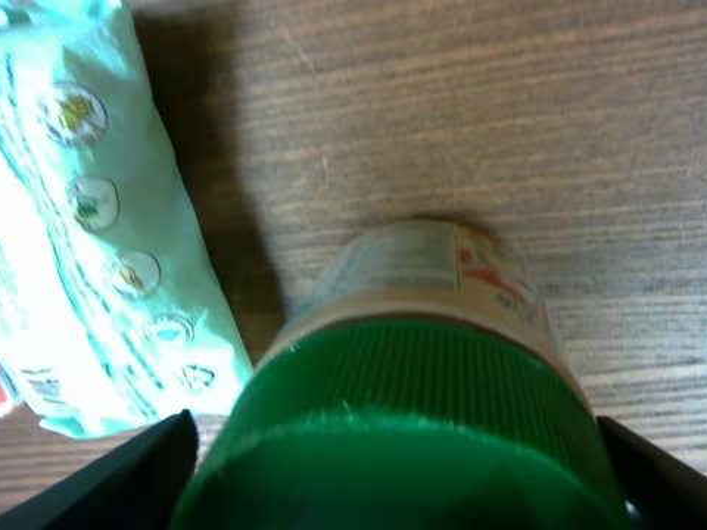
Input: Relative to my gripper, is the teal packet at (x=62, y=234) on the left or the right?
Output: Left
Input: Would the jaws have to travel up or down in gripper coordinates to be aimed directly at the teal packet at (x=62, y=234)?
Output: Up
